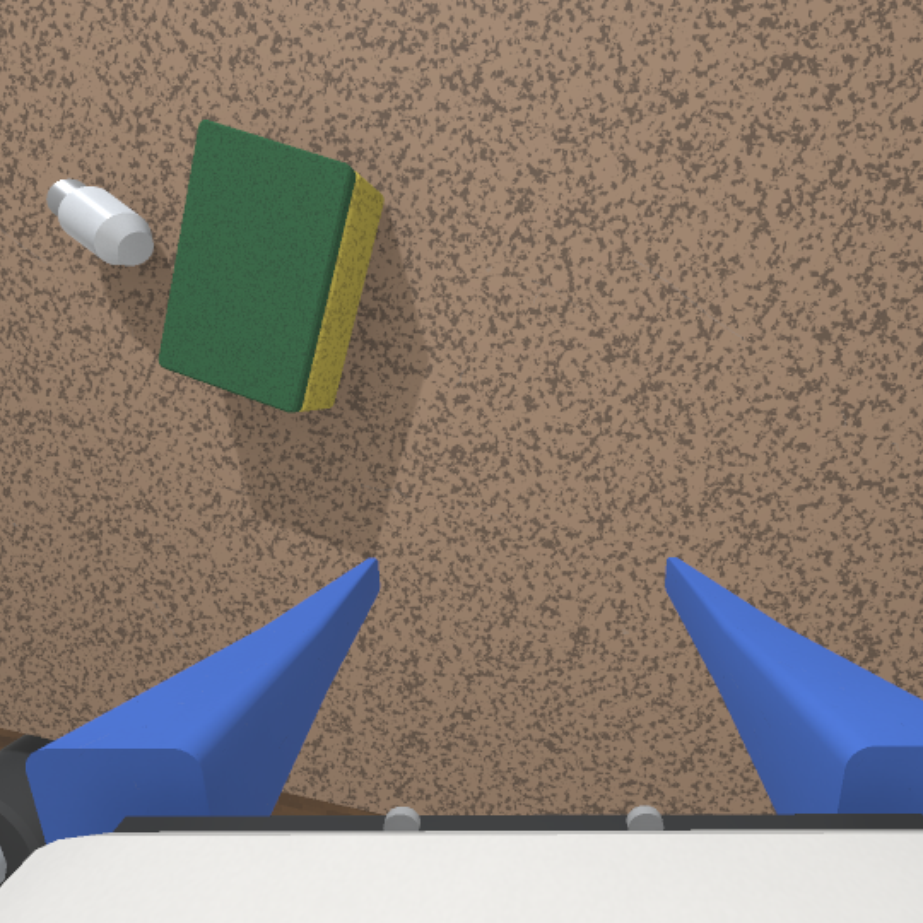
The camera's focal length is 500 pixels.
tool tip to the plug near column 101, row 223 - 233 mm
the sponge near column 269, row 269 L/R of the jaws - Left
point column 617, row 202 distance from fingertips - 157 mm
